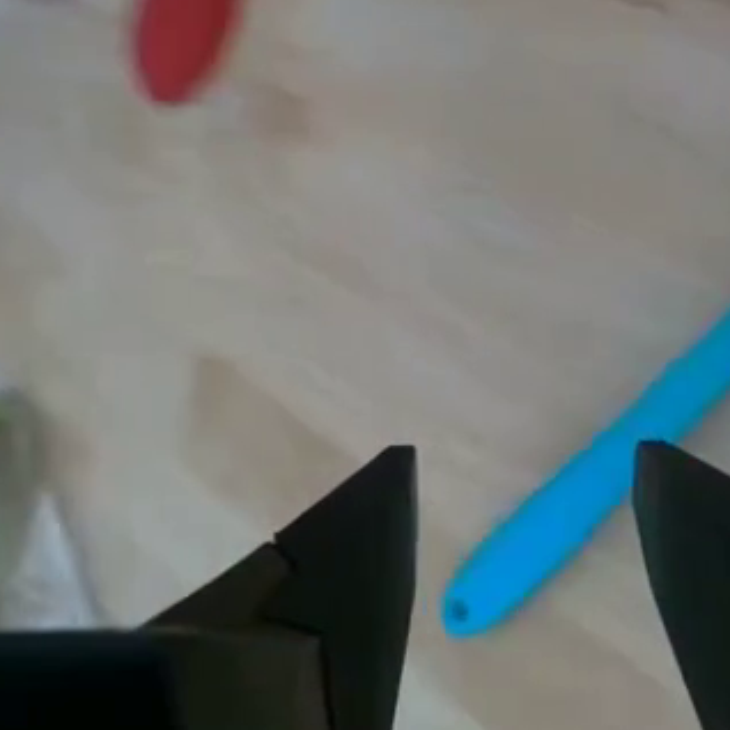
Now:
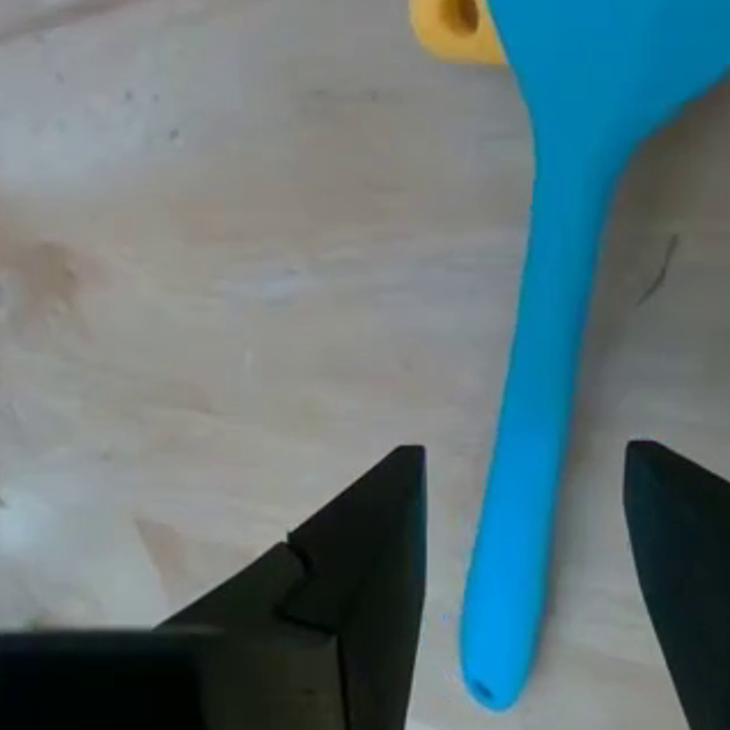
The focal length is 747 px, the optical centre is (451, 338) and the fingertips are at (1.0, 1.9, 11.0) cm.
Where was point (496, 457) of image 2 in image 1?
[599, 441]
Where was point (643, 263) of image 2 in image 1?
out of view
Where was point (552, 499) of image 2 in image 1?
[625, 488]
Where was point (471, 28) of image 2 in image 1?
out of view
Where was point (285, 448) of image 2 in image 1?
[405, 353]
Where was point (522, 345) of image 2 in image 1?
[681, 370]
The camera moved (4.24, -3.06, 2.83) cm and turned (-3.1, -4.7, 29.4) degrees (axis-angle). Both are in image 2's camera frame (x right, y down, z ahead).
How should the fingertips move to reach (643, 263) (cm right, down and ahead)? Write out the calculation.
Same point in image 1: out of view, so can't triangulate
Estimated depth: about 10.8 cm
Right of the camera = (x - centre x) * depth / focal length = (643 - 451) * 10.8 / 747 = 2.8 cm
Down from the camera = (y - centre y) * depth / focal length = (263 - 338) * 10.8 / 747 = -1.1 cm
From the fingertips = (right, down, depth) - fingertips = (2.8, -1.1, 10.8) - (1.0, 1.9, 11.0) = (1.8, -3.0, -0.2) cm
Would closing now pinch that exact spot? no
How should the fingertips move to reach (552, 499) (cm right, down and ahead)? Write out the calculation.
Same point in image 1: (625, 488)
Lens distortion: small
Without the rotation = (625, 488) rotated by (3.1, 4.7, -29.4) degrees = (730, 329)
Disparity in x = 730 - 552 = 178 px
Pixels from centre = 730 - 451 = 279 px
Depth = (focal length * move right - pixels from centre * move ahead) / disparity = (747 * 4.24 - 279 * 2.83) / 178 = (3167.28 - 789.57) / 178 = 2377.71 / 178 = 13.4 cm
Right of the camera = (x - centre x) * depth / focal length = (552 - 451) * 13.4 / 747 = 1.8 cm
Down from the camera = (y - centre y) * depth / focal length = (499 - 338) * 13.4 / 747 = 2.9 cm
From the fingertips = (right, down, depth) - fingertips = (1.8, 2.9, 13.4) - (1.0, 1.9, 11.0) = (0.8, 1.0, 2.4) cm
Would closing now pinch that exact spot? no
